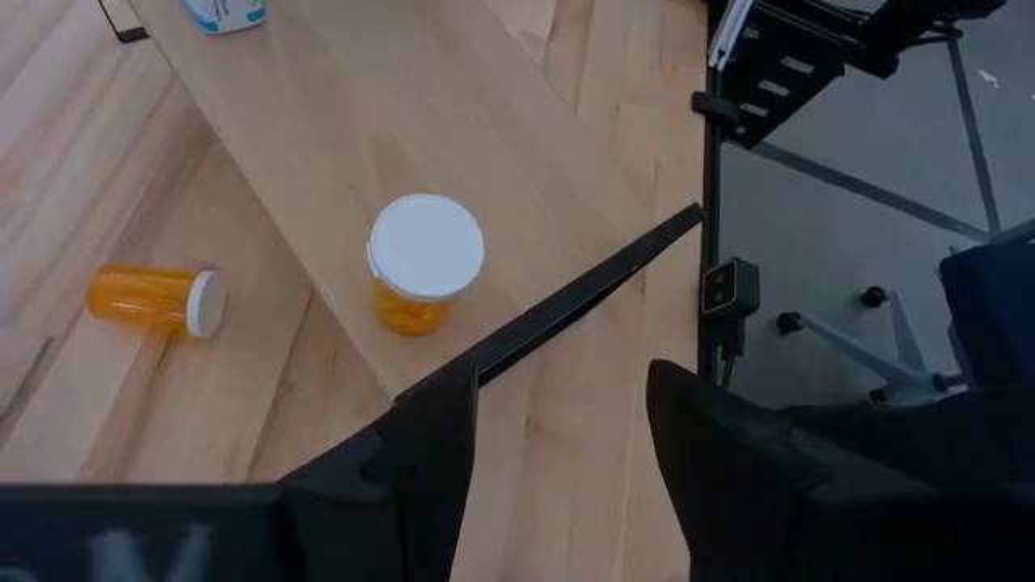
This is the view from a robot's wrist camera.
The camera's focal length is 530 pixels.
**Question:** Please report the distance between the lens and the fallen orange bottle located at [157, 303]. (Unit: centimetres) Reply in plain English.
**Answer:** The fallen orange bottle located at [157, 303] is at a depth of 33.5 centimetres.

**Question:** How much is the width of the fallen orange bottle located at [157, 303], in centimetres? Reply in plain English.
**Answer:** The true width of the fallen orange bottle located at [157, 303] is 4.5 centimetres.

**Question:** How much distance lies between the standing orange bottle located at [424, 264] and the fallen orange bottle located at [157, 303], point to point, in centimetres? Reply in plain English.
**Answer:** The direct distance between the standing orange bottle located at [424, 264] and the fallen orange bottle located at [157, 303] works out to 23.7 centimetres.

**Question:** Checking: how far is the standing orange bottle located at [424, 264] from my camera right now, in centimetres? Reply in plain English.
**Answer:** From the viewpoint of this photo, the standing orange bottle located at [424, 264] is 20.4 centimetres away.

